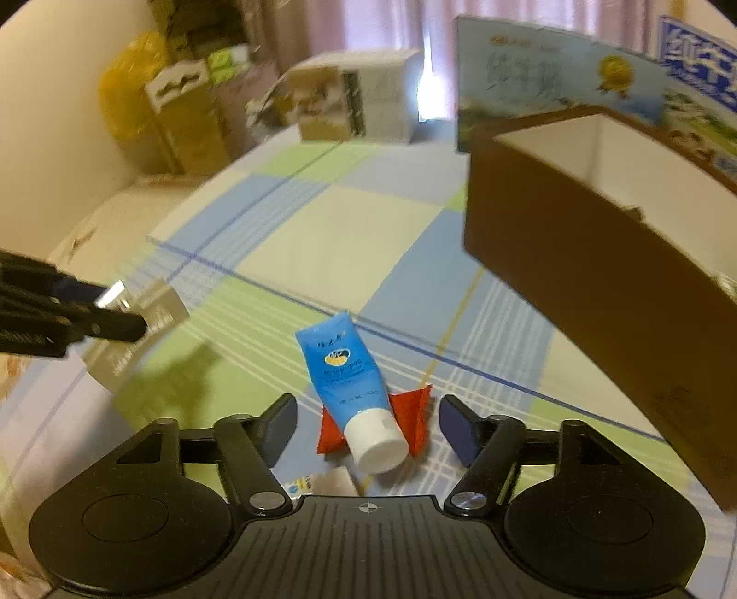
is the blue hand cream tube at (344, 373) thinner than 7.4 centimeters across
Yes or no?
Yes.

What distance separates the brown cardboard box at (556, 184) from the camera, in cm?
17.8 centimeters.

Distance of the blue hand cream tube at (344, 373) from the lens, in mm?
216 millimeters.

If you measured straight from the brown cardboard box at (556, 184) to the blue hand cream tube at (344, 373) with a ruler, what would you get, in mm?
180 millimeters.

